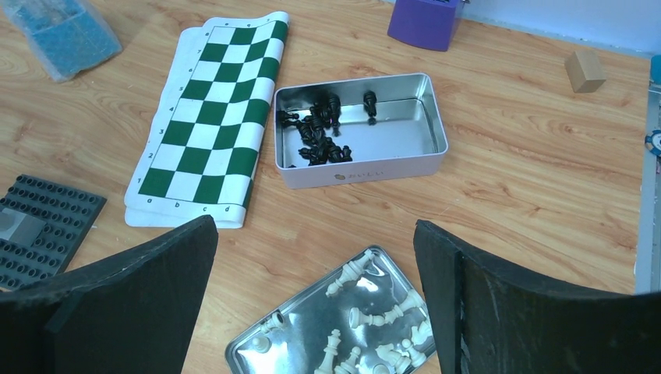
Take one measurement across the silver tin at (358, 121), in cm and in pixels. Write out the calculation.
True span ≈ 13.0 cm
Endpoints: (354, 79), (365, 181)
Span in the image = √((365 - 354)² + (181 - 79)²) = 103 px
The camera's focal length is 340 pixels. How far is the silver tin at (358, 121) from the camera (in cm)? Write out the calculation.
Distance = focal length · true span / span in the image = 340 · 13.0 / 103 = 42.9 cm
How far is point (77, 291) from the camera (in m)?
0.07
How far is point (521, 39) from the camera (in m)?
0.48
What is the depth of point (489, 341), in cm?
7.9
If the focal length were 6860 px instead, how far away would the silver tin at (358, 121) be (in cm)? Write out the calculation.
Distance = focal length · true span / span in the image = 6860 · 13.0 / 103 = 865.8 cm
